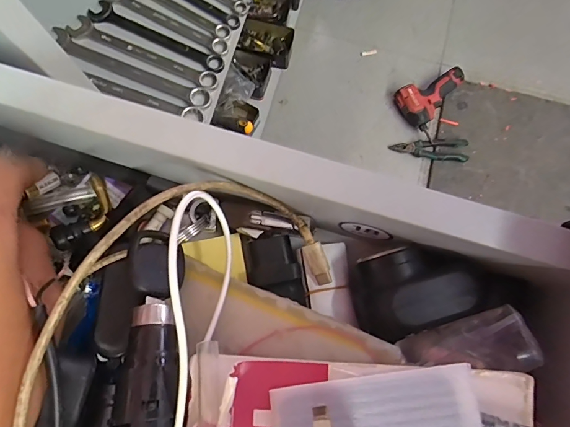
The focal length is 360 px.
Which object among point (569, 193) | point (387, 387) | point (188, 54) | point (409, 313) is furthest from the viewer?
point (569, 193)

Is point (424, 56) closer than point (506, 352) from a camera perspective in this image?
No

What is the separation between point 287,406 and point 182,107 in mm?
406

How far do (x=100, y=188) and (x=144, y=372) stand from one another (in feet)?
0.379

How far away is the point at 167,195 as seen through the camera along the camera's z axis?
0.148 meters

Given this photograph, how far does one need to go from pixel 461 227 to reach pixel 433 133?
945mm

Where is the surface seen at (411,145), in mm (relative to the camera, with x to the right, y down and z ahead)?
(345, -184, 983)

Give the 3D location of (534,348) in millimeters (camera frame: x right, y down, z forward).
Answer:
(106, 57, 150)

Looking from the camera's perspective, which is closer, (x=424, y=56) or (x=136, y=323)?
(x=136, y=323)

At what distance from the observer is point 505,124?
3.465 feet

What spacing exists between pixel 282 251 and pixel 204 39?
0.400 metres

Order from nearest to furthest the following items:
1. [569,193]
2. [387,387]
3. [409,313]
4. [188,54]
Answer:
[387,387], [409,313], [188,54], [569,193]

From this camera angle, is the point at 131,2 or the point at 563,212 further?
the point at 563,212

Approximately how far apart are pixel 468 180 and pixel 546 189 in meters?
0.259

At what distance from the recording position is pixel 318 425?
0.117 meters

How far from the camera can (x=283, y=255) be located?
0.641 feet

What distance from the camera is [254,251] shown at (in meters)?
0.196

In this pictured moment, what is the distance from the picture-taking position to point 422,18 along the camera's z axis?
1091 mm

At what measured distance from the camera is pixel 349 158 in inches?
39.23

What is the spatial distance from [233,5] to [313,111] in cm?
51.3

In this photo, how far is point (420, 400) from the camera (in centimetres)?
13.6

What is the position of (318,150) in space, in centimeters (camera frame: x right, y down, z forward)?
(9.2, -17.3, 99.9)

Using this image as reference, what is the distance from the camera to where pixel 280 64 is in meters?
0.948
